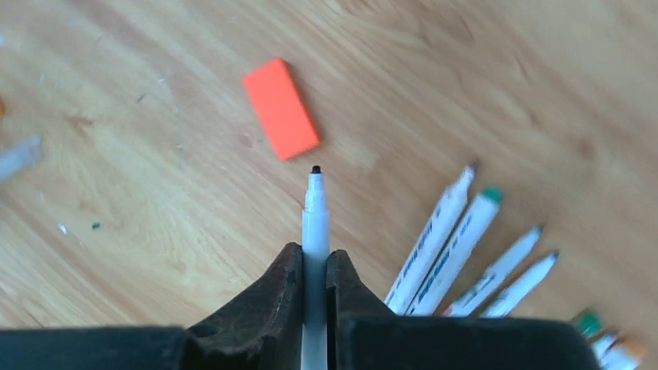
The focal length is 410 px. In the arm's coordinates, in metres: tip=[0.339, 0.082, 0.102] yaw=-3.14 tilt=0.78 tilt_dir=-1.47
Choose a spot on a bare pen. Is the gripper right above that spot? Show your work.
Bare pen: at (316, 207)
Spot straight below the gripper: (339, 221)
Error right in the picture: about 0.002 m
Error up in the picture: about 0.019 m
Picture right, in the arm's axes = (cos(yaw), sin(yaw)) = (cos(-3.14), sin(-3.14)) = (-1.000, -0.002)
Picture up, in the arm's axes = (-sin(yaw), cos(yaw)) = (0.002, -1.000)
Move = error right * picture right + error up * picture up = 0.002 * (-1.000, -0.002) + 0.019 * (0.002, -1.000) = (-0.002, -0.019) m
Goal = tip + move = (0.339, 0.082) + (-0.002, -0.019) = (0.337, 0.063) m
Distance to move = sqrt((-0.002)^2 + (-0.019)^2) = 0.019 m
Lined up (within 0.02 m)? 0.019 < 0.02, so yes
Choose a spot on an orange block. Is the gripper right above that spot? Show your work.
Orange block: at (281, 108)
Spot straight below the gripper: (339, 221)
Error right in the picture: about -0.030 m
Error up in the picture: about 0.063 m
Picture right, in the arm's axes = (cos(yaw), sin(yaw)) = (cos(-3.14), sin(-3.14)) = (-1.000, -0.002)
Picture up, in the arm's axes = (-sin(yaw), cos(yaw)) = (0.002, -1.000)
Move = error right * picture right + error up * picture up = -0.030 * (-1.000, -0.002) + 0.063 * (0.002, -1.000) = (0.030, -0.063) m
Goal = tip + move = (0.339, 0.082) + (0.030, -0.063) = (0.369, 0.019) m
Distance to move = sqrt(0.030^2 + (-0.063)^2) = 0.070 m
Lined up (within 0.02 m)? 0.070 >= 0.02, so no
